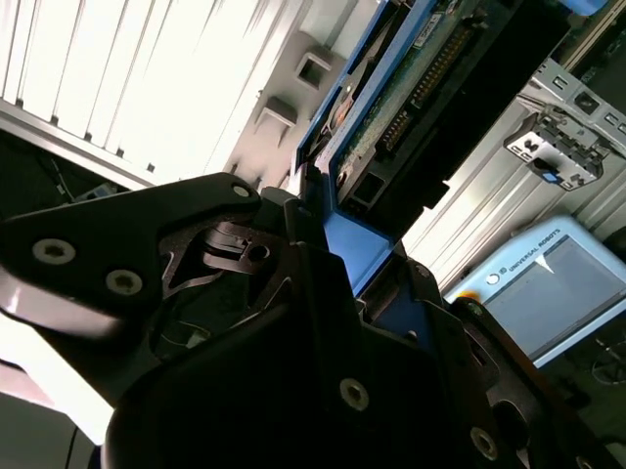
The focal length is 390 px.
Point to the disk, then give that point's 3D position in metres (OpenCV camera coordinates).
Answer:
(416, 94), at (0.032, -0.043, 0.119)

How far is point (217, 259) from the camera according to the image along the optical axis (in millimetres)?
107

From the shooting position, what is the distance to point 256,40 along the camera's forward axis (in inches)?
16.31

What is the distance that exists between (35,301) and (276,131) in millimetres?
413

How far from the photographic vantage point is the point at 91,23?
1.328ft

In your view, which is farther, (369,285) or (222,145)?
(222,145)

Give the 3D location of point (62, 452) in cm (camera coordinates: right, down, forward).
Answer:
(-58.9, 52.0, 90.3)

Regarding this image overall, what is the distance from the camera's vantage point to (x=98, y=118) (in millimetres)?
455

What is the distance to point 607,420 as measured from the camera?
6.579ft

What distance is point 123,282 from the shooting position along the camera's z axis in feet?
0.229

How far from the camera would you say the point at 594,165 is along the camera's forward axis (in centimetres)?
35.3

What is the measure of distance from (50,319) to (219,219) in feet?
0.148

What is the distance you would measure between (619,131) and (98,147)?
1.735 feet

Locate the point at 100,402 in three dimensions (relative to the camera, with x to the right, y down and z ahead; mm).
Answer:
(-34, 27, 61)

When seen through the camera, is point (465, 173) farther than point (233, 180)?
Yes

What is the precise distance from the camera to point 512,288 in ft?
1.783

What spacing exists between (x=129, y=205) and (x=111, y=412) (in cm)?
4.3

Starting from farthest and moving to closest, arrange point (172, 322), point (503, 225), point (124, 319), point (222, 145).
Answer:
point (172, 322) → point (503, 225) → point (222, 145) → point (124, 319)
